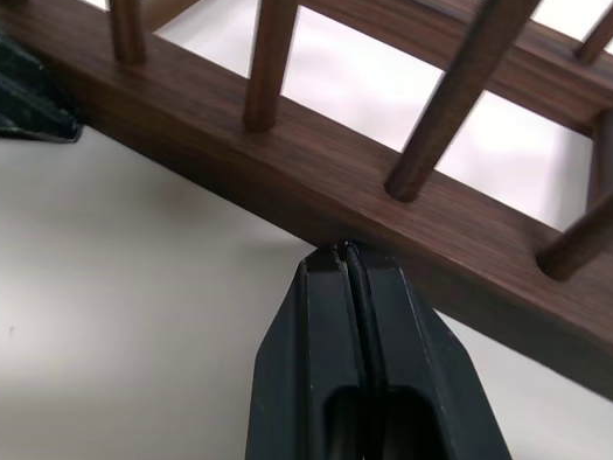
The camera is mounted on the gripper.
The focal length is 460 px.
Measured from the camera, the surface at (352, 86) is 15.5 cm away.
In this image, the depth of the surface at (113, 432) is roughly 8.3 cm.
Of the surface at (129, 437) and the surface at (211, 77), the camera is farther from the surface at (211, 77).
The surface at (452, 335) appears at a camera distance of 7.1 cm.
